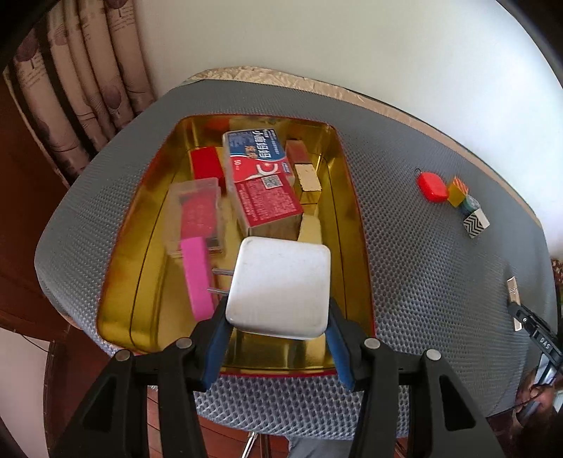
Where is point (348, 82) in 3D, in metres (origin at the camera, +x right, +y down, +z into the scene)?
(0.172, -0.391, 0.408)

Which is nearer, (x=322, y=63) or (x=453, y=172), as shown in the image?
(x=453, y=172)

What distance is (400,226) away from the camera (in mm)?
233

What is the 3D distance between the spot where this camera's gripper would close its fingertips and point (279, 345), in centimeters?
6.2

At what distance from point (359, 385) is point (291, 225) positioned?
0.129m

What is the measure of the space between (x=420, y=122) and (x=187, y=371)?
1.944ft

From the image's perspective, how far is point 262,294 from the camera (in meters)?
0.096

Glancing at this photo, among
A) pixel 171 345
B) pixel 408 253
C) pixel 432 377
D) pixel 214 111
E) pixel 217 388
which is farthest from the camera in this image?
pixel 214 111

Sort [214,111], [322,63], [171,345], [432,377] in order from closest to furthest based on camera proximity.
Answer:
[432,377] < [171,345] < [214,111] < [322,63]

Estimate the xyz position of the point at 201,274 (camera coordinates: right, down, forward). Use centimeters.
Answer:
(-5.7, 2.4, 14.9)

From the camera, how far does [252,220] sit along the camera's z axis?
0.158 metres

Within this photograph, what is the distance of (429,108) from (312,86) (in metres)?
0.309

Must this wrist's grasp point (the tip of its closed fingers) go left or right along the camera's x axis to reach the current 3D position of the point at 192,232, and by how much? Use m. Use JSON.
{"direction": "left", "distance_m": 0.074}

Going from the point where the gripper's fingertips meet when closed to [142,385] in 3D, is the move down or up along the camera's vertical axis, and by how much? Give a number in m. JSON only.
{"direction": "down", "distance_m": 0.022}

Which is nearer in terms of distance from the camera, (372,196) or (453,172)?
(372,196)

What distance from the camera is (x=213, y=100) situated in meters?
0.333

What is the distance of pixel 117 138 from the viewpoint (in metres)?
0.278

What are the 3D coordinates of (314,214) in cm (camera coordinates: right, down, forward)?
(3.8, -2.9, 22.7)

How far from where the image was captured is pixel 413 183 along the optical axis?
275mm

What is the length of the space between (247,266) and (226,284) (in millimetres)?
91

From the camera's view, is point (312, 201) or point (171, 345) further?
point (312, 201)

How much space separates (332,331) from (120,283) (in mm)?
156

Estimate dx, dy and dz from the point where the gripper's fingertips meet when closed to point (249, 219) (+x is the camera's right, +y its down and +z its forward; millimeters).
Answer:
(-22, -51, 28)

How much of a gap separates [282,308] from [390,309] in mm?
144

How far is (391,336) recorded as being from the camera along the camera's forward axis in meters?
0.169

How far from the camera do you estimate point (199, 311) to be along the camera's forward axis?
0.138 meters

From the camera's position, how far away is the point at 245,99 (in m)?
0.339
